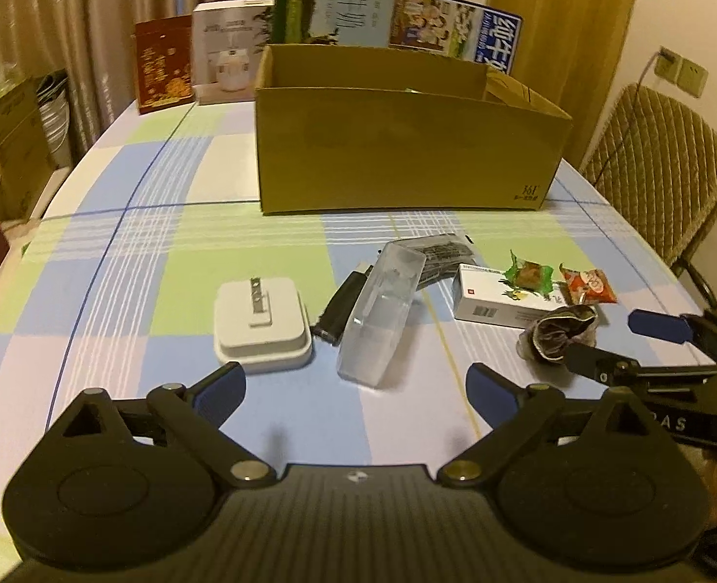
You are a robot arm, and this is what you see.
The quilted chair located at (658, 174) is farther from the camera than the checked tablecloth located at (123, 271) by 37.5 cm.
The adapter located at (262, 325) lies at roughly 22.1 cm from the camera.
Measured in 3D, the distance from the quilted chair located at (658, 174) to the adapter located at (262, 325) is 98.3 cm.
